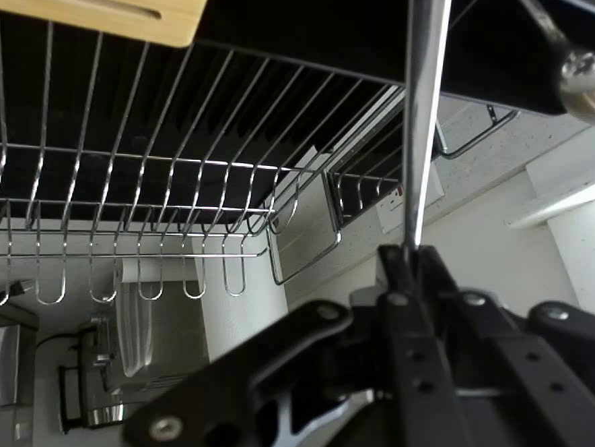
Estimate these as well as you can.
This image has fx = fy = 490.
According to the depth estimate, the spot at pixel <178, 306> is 91.0 centimetres from the camera.
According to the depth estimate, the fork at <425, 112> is 14.1 centimetres from the camera.
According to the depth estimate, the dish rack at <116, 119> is 36.5 centimetres from the camera.
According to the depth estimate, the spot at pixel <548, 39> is 23.0 centimetres from the camera.
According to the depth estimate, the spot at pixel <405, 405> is 8.0 centimetres from the camera.
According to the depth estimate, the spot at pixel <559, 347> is 11.0 centimetres from the camera.
